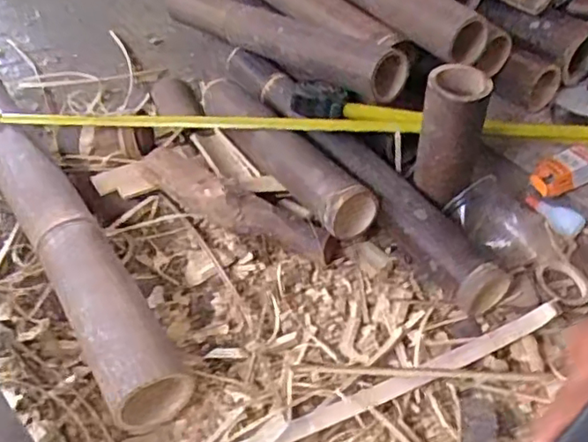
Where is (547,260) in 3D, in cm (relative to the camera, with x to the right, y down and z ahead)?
(30.5, 4.8, 69.5)

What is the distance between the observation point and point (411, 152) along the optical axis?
826 millimetres

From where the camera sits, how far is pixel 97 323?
0.602 m

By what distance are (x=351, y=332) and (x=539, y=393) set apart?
204 mm

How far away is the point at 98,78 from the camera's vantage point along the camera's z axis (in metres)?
1.025

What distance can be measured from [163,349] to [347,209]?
25.7 cm

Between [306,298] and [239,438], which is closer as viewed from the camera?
[239,438]

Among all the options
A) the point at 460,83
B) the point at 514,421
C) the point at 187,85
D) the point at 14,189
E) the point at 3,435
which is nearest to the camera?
the point at 3,435

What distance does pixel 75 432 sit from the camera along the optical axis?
23.98 inches

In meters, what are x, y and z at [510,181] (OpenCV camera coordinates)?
(0.301, -0.055, 0.804)

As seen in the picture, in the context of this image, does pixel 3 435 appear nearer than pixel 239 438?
Yes

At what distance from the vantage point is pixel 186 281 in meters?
0.735

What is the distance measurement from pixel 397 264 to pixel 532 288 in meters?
0.159

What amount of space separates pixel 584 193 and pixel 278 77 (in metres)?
0.460

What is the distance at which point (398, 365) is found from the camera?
62.8 centimetres

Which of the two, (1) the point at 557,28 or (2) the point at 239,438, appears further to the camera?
(1) the point at 557,28

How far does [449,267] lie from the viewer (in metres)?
0.635

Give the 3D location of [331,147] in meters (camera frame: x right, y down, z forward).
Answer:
(0.049, -0.096, 0.771)

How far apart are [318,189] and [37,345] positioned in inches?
14.26

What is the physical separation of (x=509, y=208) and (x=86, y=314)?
506 mm

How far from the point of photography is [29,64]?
3.481 ft

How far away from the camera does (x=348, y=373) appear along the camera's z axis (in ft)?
2.012

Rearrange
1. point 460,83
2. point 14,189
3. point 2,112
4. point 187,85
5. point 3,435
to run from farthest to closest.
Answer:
point 187,85, point 2,112, point 14,189, point 460,83, point 3,435
